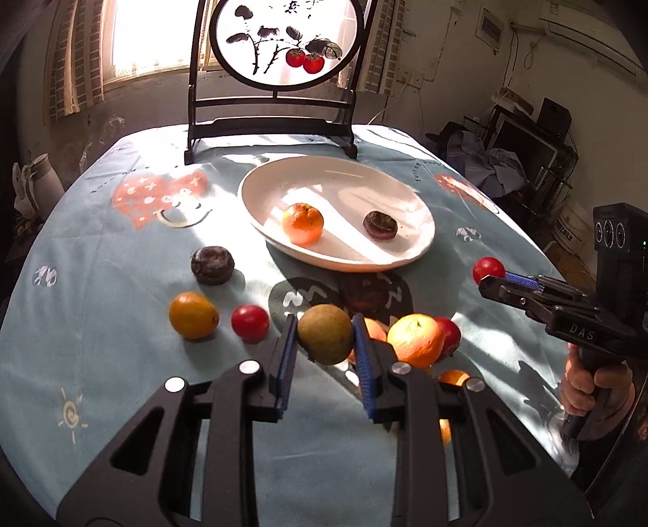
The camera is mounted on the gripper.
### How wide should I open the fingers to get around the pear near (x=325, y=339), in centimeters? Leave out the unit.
2.5

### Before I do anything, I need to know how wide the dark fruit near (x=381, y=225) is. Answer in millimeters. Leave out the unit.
44

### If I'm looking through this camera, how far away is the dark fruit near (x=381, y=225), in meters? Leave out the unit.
0.291

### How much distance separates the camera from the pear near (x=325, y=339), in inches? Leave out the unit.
4.1

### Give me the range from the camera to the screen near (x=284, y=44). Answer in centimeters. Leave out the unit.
35.1

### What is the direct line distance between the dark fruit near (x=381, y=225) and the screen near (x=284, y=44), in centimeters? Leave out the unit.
41.0

